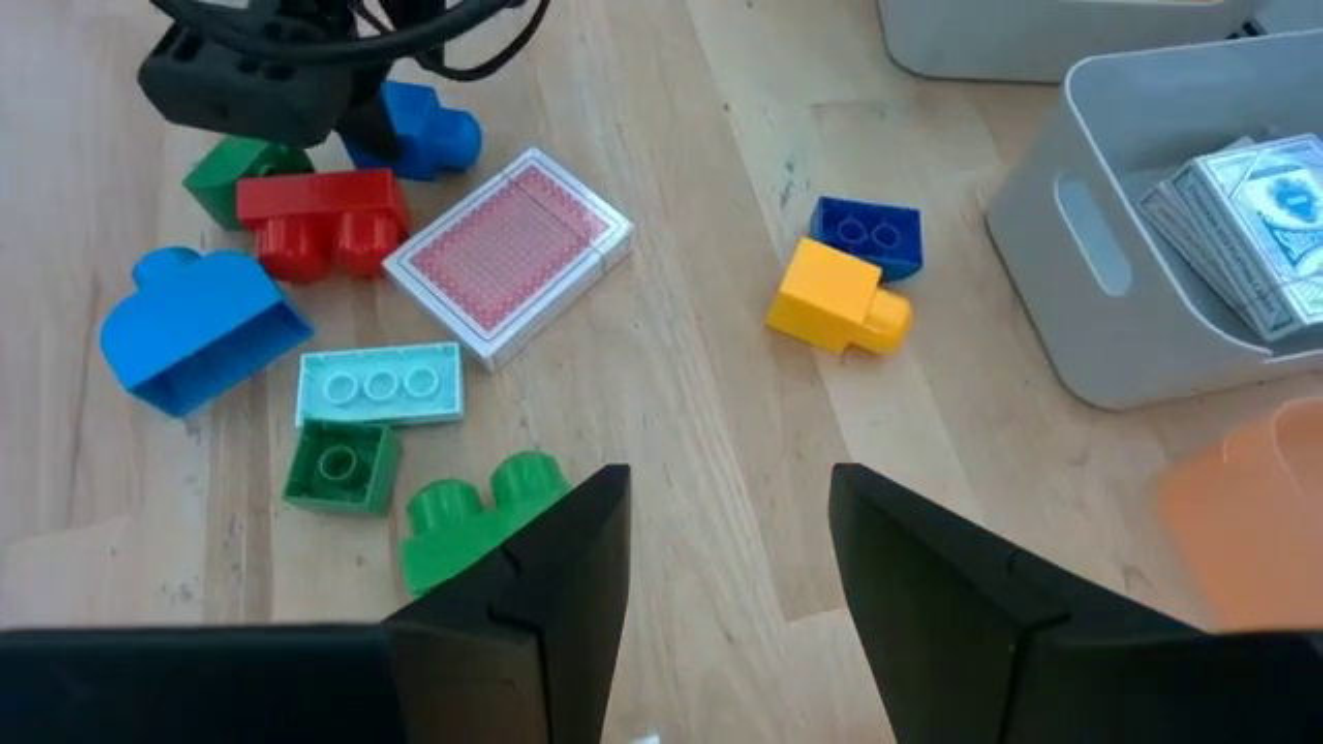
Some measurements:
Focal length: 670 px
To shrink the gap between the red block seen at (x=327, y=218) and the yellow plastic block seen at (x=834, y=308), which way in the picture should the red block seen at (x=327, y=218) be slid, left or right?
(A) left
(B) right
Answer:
B
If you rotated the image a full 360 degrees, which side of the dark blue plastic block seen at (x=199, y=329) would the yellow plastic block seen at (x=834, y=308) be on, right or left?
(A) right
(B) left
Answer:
A
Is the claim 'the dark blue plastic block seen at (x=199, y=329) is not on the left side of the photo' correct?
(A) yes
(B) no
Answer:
B
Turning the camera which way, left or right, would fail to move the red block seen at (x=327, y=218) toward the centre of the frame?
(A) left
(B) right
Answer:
B
